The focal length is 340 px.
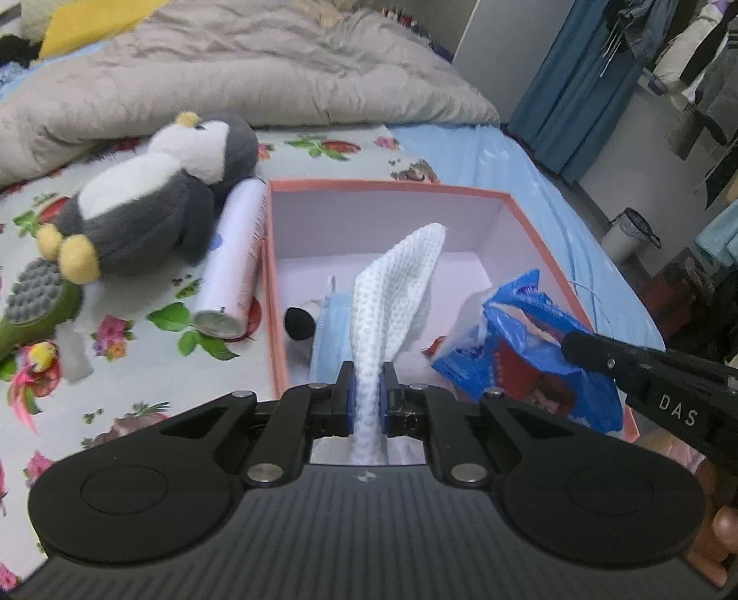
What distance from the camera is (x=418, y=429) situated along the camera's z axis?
0.099 meters

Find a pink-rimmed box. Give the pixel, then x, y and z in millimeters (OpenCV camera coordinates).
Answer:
(387, 185), at (21, -113, 365)

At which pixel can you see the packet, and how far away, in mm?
(521, 341), 198 mm

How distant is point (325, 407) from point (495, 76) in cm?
224.5

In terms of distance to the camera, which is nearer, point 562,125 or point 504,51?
point 504,51

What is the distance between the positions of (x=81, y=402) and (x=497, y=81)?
234.2cm

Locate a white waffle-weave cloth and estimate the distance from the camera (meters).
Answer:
[396, 286], 0.185 meters

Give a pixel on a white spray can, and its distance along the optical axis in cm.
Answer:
[235, 263], 33.5 cm

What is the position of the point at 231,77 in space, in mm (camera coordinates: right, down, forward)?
(-237, -366, 481)

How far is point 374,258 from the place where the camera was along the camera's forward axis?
0.445 meters

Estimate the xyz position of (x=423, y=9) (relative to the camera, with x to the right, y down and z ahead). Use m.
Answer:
(0.328, -1.662, 1.527)

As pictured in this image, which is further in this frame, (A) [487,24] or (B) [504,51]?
(B) [504,51]

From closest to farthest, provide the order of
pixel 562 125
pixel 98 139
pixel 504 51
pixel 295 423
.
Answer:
pixel 295 423, pixel 98 139, pixel 504 51, pixel 562 125

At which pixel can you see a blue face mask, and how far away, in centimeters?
[330,323], 29.2 centimeters

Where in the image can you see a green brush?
[36,300]

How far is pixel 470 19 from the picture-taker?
4.316 feet

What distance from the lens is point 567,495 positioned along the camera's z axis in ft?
0.154

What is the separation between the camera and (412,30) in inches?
58.33

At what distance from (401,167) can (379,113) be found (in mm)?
163

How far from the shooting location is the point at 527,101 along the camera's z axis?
6.309 ft

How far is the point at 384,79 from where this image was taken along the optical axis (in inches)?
26.21

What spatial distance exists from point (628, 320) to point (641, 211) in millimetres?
1679

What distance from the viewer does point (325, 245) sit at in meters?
0.406
